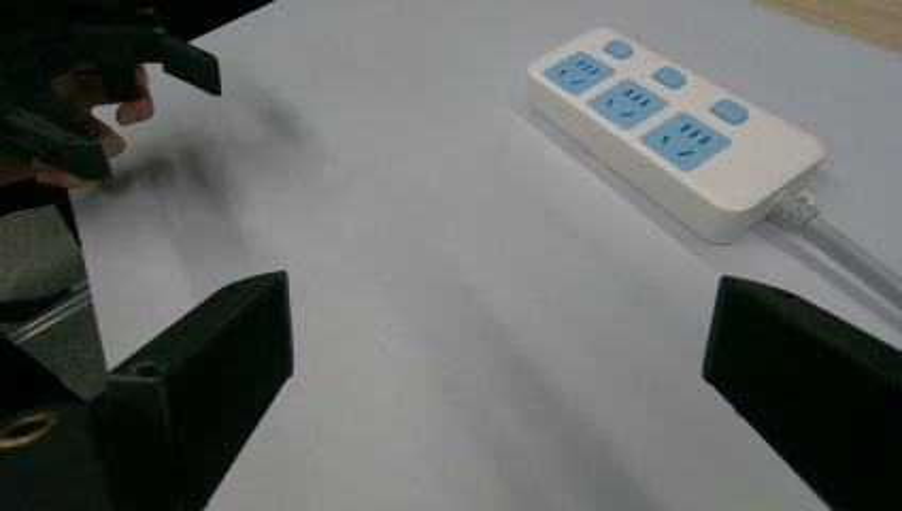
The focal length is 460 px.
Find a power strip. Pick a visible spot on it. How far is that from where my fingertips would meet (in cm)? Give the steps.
Where the fingertips would meet: at (486, 282), depth ≈ 11.2 cm
Power strip: at (703, 150), depth ≈ 23.9 cm
Forward = object depth - fingertip depth = 23.9 - 11.2 = 12.7 cm
Right of the fingertips ≈ 12.3 cm
Down from the fingertips ≈ -6.1 cm
Straight-line distance = sqrt(forward^2 + right^2 + down^2) = sqrt(12.7^2 + 12.3^2 + (-6.1)^2) = 18.7 cm
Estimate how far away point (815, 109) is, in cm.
27.9
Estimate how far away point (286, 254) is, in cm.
29.2
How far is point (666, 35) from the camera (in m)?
0.342
